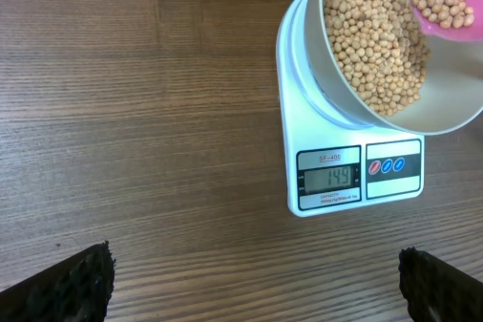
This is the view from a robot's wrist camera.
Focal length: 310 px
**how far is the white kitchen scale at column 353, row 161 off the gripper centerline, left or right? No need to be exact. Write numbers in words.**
Eight centimetres right.

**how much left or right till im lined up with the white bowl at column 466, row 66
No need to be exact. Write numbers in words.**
Seventeen centimetres right.

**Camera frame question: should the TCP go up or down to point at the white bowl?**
Up.

